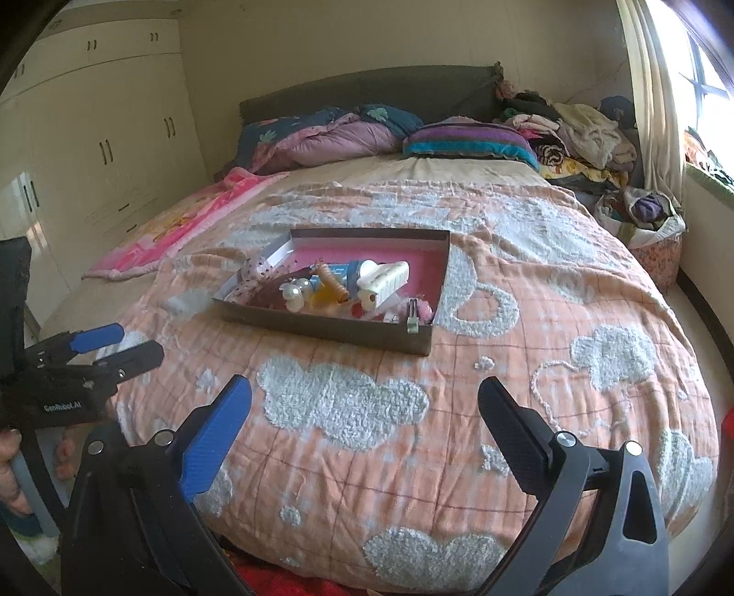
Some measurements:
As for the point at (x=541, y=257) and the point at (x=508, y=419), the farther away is the point at (x=541, y=257).
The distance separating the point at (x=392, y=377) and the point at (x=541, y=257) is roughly 32.9 cm.
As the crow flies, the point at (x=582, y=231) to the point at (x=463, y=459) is 53.6 cm.
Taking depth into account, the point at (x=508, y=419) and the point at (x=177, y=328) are 45.0 cm apart.
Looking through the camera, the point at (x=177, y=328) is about 37.2 cm away.
